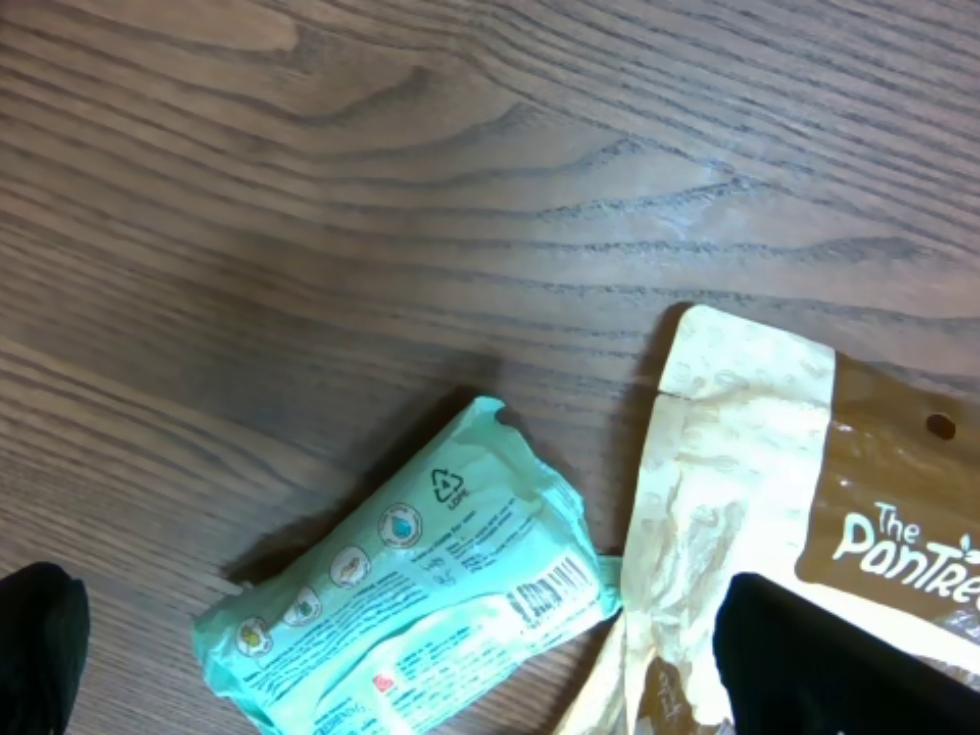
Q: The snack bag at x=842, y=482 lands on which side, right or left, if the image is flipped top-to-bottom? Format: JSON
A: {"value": "right"}
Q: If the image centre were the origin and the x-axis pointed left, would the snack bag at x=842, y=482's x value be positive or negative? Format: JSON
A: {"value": "negative"}
